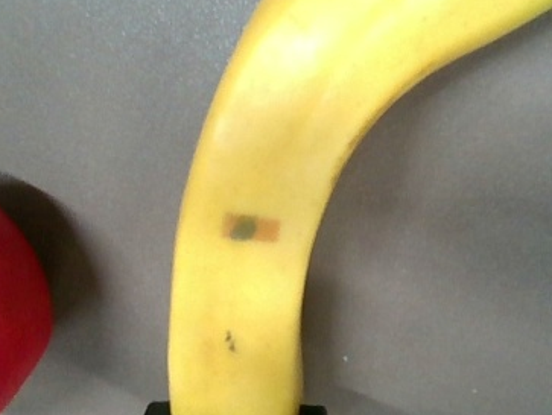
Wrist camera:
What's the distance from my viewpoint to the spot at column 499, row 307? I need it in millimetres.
154 mm
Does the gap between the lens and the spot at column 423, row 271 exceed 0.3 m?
no
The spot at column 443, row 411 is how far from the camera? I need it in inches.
6.4 in
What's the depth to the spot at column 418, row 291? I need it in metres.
0.158 m
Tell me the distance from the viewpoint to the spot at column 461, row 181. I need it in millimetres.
151 mm
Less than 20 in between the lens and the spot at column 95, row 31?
yes
